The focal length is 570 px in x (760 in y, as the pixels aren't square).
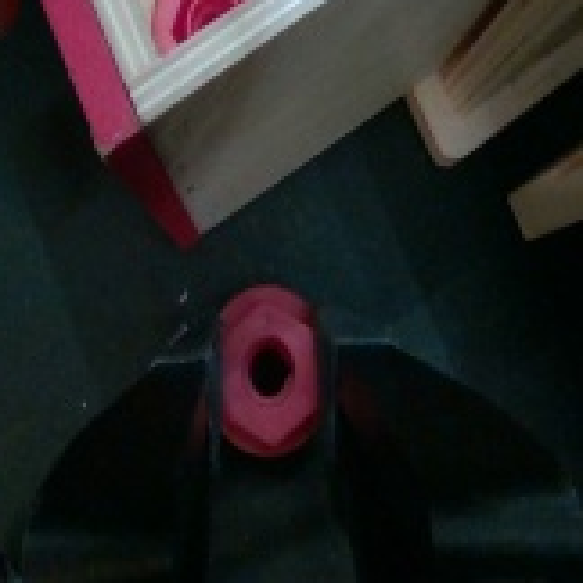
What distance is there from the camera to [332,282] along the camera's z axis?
160mm

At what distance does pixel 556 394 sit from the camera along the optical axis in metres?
0.164

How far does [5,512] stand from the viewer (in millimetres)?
144

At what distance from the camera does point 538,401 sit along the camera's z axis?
16.3 cm

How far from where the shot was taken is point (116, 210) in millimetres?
155

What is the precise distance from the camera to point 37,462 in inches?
5.76

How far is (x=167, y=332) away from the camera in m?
0.153

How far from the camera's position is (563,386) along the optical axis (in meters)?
0.164
